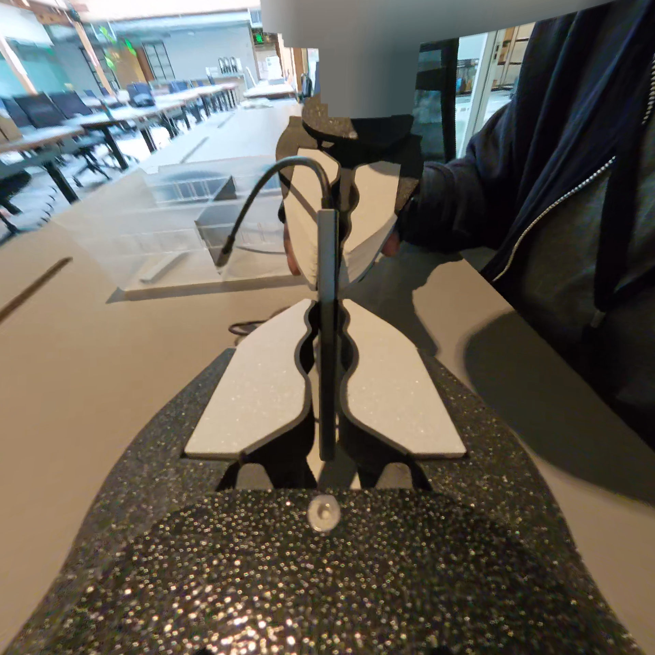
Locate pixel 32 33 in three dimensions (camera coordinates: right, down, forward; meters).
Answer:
(-4.822, -4.817, 4.499)

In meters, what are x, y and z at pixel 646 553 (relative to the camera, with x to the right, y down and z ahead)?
(0.167, 0.118, 0.144)

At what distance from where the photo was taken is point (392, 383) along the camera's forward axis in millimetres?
80

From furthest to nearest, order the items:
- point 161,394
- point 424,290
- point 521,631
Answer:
point 424,290 > point 161,394 > point 521,631

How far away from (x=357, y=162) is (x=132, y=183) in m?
0.405

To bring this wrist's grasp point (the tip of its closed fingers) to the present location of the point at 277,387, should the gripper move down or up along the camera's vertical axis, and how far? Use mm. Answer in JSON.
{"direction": "down", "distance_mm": 29}

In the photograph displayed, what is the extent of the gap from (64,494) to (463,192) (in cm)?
47.6

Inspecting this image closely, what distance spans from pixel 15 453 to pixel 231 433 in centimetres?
26.4

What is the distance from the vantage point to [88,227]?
29.2 cm

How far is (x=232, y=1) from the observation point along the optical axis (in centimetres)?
462.6

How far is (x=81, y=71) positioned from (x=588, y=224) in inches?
313.57

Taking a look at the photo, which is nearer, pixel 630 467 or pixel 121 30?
pixel 630 467

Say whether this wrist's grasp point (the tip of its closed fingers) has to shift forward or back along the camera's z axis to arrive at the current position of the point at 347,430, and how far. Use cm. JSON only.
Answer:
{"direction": "back", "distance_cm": 7.2}

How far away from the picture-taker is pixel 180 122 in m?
4.749

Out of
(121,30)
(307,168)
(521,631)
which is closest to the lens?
(521,631)

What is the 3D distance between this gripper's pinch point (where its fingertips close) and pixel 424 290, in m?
0.211

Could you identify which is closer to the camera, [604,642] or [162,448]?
[604,642]

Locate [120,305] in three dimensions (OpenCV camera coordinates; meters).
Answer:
(-0.255, -0.027, 0.339)

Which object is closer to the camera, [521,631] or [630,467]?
[521,631]

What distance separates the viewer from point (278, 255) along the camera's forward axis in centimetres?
34.8

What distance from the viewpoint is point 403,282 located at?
1.094 ft

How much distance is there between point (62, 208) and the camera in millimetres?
3054

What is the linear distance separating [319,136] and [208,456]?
0.189 metres

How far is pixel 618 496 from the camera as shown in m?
0.162

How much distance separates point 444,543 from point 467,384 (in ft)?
0.664

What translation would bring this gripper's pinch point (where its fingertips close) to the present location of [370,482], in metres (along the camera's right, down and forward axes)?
(0.028, 0.111, 0.034)

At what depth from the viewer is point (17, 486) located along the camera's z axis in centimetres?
18.9
